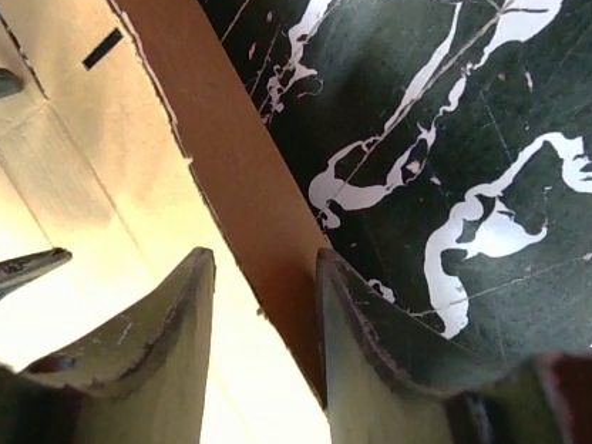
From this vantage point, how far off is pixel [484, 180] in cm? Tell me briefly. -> Approximately 15.4 centimetres.
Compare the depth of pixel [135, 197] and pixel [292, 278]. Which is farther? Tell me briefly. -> Pixel [135, 197] is the farther one.
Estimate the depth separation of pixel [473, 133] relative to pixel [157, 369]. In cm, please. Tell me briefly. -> 7.6 centimetres, approximately.
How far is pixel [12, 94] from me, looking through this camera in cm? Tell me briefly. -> I'd estimate 21.9 centimetres.
